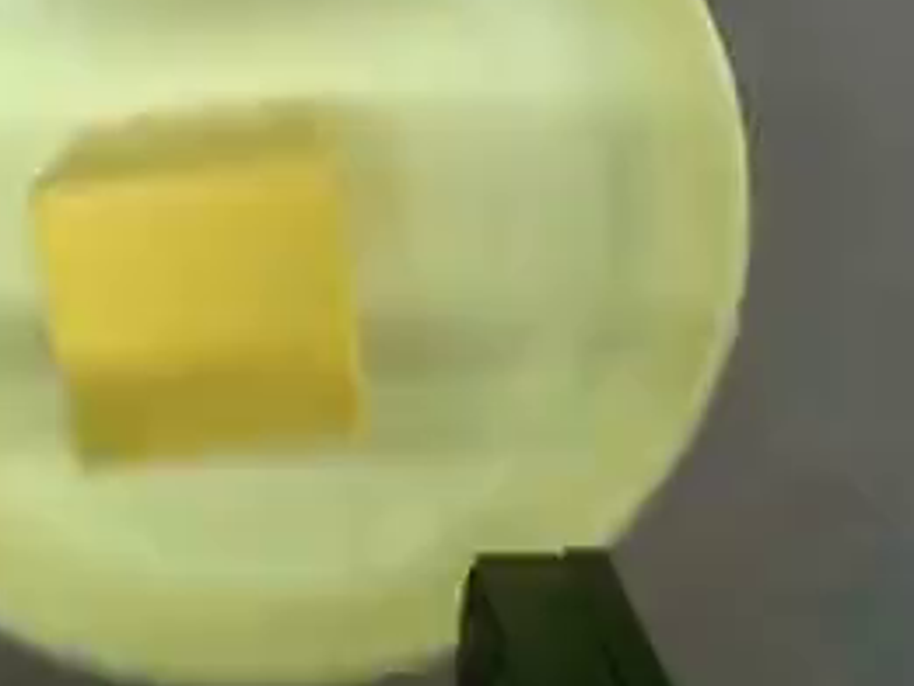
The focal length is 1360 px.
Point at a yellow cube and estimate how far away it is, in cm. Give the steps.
Pixel: (197, 285)
Edges: (48, 305), (352, 275)
Apparent size = sqrt((352 - 48)^2 + (305 - 275)^2) = 305 px
Real size ≈ 5.0 cm
Depth = focal length * real size / apparent size = 1360 * 5.0 / 305 = 22.3 cm
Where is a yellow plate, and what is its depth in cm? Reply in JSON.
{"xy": [541, 106], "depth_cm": 25.7}
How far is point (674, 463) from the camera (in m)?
0.278
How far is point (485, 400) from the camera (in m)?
0.269
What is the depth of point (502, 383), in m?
0.268
